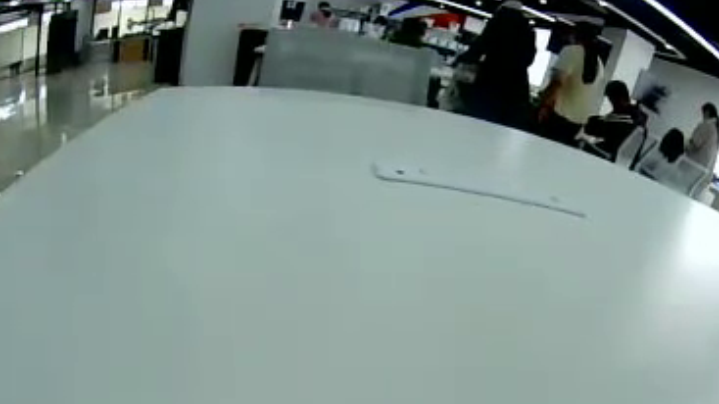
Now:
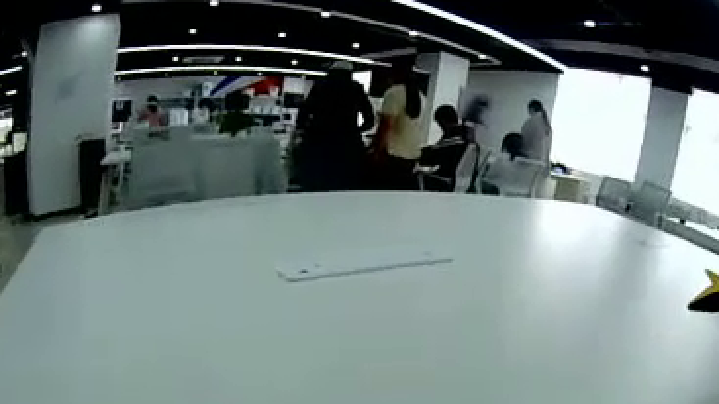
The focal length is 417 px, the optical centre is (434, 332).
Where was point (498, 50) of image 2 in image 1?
[685, 43]
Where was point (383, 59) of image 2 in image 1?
[567, 21]
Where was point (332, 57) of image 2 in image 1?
[516, 7]
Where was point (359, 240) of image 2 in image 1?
[478, 166]
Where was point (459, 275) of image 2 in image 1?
[577, 235]
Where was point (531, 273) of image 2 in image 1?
[663, 264]
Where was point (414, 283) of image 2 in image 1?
[519, 225]
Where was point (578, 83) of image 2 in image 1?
out of view
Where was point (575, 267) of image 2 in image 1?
[713, 276]
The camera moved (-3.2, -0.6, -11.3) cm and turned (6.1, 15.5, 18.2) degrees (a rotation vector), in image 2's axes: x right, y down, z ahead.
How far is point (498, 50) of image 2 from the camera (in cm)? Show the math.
Match in image 1: (685, 43)
Lens distortion: too large to triangulate
Depth by eye ~ 544.3 cm
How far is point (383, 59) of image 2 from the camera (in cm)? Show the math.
Match in image 1: (567, 21)
Lens distortion: too large to triangulate
Depth by eye ~ 573.0 cm
